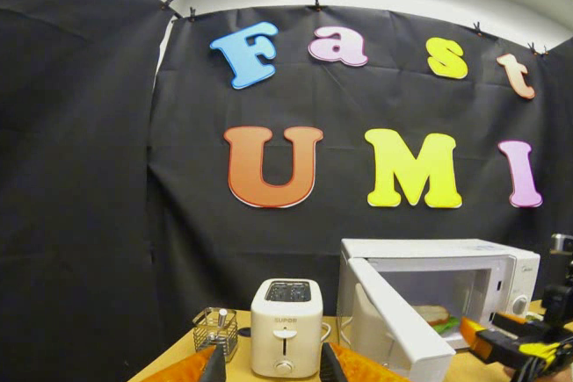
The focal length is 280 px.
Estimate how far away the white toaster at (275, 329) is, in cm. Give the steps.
Real size ~ 11.2 cm
Edges: (250, 329), (322, 329)
Apparent size = 322 - 250 = 72 px
Distance from the camera = focal length * real size / apparent size = 280 * 11.2 / 72 = 43.6 cm
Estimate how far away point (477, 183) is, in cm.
75.9
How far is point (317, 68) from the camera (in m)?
0.82
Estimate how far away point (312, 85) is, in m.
0.82
